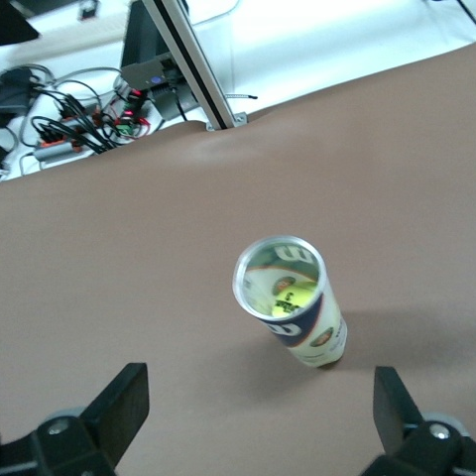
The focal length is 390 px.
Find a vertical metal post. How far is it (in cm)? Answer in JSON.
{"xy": [169, 15], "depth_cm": 52.4}
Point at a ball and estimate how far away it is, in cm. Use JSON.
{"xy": [297, 295], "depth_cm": 36.5}
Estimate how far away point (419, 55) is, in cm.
70.4
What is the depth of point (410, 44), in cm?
72.6
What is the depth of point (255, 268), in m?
0.340
